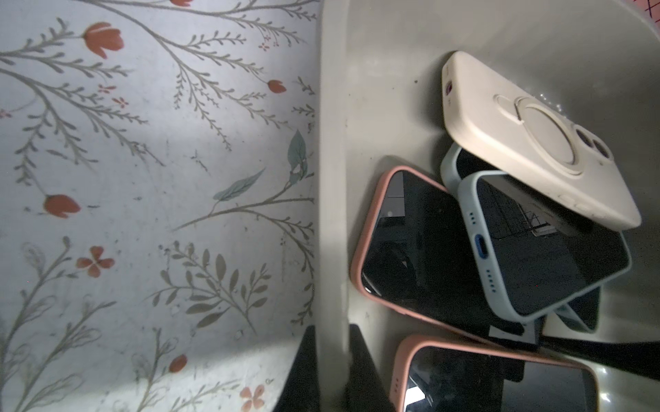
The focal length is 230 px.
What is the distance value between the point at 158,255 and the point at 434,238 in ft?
0.465

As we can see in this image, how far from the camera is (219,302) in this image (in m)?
0.114

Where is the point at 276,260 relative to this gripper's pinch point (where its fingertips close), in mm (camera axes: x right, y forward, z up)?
(-28, 28, 23)

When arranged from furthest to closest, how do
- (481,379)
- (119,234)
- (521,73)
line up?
(521,73)
(481,379)
(119,234)

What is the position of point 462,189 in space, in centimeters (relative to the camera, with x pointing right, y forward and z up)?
(7.1, 12.4, 0.8)

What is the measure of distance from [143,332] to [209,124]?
0.096 meters

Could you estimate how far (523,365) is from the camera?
135 millimetres

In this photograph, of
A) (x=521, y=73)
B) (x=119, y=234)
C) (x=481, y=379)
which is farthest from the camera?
(x=521, y=73)

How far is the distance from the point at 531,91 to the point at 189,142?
235 mm

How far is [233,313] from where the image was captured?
4.53 inches

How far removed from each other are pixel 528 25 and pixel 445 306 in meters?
0.158

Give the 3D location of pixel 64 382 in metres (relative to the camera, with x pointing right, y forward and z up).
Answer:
(-0.109, 0.095, -0.068)

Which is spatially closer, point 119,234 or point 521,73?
point 119,234

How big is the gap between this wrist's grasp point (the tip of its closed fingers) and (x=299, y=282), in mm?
37

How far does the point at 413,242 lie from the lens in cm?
12.8

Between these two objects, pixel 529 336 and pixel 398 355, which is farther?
pixel 529 336

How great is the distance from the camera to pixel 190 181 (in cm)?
11.5

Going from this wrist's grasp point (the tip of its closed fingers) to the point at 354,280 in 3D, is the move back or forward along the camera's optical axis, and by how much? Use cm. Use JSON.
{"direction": "forward", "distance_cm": 2.6}

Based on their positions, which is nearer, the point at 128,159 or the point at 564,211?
the point at 128,159

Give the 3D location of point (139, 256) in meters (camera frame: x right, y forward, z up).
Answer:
(-0.087, 0.106, -0.022)

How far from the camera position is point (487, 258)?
115 millimetres

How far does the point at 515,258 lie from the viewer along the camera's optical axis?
118 mm

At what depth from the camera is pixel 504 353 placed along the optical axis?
0.434 feet

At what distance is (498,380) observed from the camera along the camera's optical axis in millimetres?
130

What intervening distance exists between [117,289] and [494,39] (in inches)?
9.28

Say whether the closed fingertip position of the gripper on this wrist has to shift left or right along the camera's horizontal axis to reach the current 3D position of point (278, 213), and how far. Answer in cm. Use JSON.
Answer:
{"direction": "left", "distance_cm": 2.8}

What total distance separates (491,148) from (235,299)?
0.493 ft
